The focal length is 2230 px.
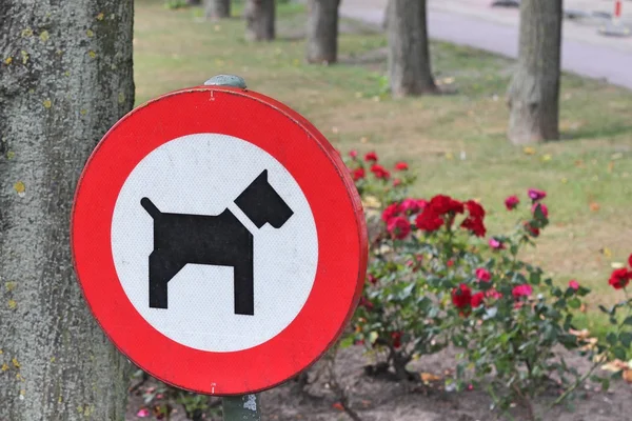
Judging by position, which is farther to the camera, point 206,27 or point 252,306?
point 206,27

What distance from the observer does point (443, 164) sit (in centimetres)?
1967

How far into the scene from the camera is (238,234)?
13.5 feet

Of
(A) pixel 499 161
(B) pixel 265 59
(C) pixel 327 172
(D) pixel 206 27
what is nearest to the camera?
(C) pixel 327 172

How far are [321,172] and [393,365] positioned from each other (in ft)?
18.3

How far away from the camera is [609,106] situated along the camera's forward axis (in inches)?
973

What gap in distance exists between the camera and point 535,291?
11.8 meters

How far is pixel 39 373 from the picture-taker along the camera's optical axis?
16.9ft

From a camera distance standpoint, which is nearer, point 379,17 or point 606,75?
point 606,75

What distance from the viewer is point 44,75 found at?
4959mm

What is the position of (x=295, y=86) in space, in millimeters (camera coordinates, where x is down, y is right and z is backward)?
(-1633, -271, -29479)

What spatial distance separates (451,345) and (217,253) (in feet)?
21.5

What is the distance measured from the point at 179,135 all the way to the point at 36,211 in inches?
39.4

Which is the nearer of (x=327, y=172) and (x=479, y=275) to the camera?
(x=327, y=172)

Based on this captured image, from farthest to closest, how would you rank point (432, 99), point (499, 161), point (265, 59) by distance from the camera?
point (265, 59)
point (432, 99)
point (499, 161)

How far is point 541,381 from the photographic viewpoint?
8.71 metres

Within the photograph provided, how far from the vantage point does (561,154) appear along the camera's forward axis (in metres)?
19.8

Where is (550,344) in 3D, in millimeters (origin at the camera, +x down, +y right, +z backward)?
(483, 842, -8030)

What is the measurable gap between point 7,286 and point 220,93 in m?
1.23

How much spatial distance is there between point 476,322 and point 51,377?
13.9ft

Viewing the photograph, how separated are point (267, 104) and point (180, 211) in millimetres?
290

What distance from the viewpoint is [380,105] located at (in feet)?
86.5

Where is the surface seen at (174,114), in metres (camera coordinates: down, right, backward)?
(-0.18, -0.26, -4.16)
